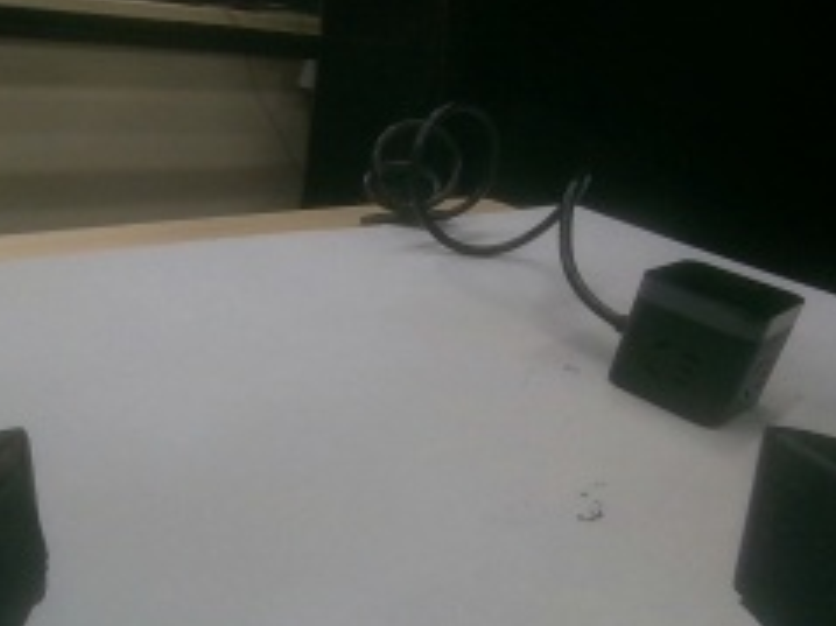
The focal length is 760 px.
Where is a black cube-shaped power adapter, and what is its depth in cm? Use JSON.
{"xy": [708, 330], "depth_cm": 33.1}
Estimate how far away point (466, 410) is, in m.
0.330
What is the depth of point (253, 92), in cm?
161.5
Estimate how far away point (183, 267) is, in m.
0.427
